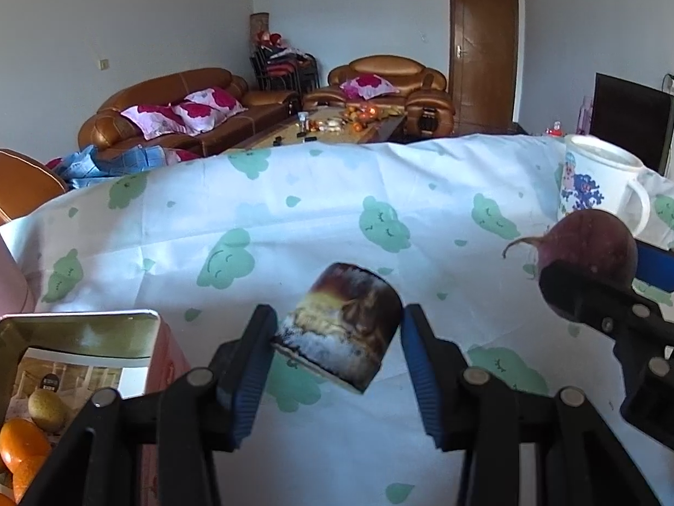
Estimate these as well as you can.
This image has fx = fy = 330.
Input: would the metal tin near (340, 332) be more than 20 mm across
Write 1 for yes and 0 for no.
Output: 1
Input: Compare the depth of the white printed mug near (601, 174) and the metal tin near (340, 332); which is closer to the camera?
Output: the metal tin
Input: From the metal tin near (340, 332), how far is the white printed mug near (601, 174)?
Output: about 12 in
